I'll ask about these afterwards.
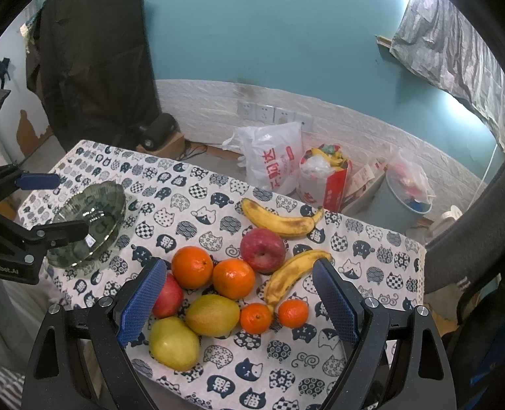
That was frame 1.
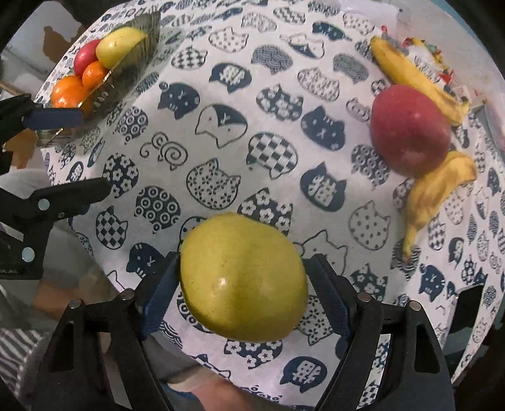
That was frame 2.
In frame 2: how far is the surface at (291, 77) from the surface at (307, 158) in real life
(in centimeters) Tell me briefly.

Around 8 centimeters.

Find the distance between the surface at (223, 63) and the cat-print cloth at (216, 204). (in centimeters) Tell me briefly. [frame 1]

Estimated: 67 centimeters.

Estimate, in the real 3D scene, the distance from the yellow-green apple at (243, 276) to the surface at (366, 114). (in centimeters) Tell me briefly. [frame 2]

Best guess: 18 centimeters.

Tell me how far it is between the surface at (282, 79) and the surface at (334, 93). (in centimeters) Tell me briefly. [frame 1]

Roughly 21 centimeters in a straight line.

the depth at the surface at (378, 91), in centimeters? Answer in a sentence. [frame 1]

It's about 55 centimeters away.

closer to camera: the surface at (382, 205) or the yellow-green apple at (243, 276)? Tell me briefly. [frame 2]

Closer: the yellow-green apple at (243, 276)

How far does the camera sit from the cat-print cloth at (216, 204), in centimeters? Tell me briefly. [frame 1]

Somewhere near 40 centimeters.

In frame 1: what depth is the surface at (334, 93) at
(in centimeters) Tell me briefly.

Around 64 centimeters.

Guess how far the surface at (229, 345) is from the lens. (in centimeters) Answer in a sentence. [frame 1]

The surface at (229, 345) sits about 25 centimeters away.

